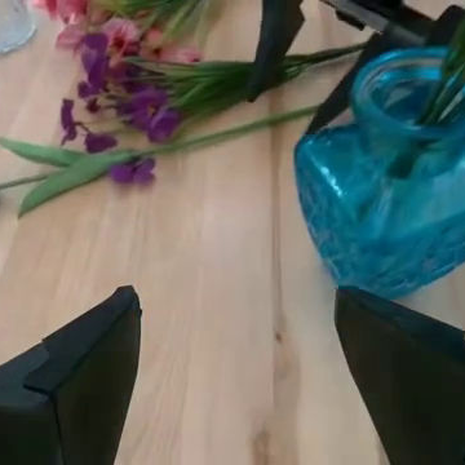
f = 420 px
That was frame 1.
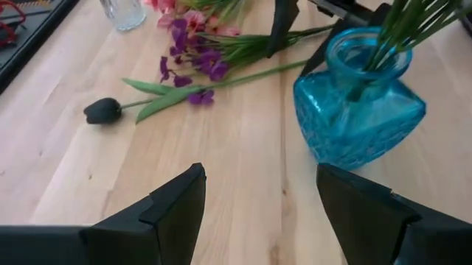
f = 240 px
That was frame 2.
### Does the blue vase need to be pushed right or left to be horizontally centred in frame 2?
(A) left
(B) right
(A) left

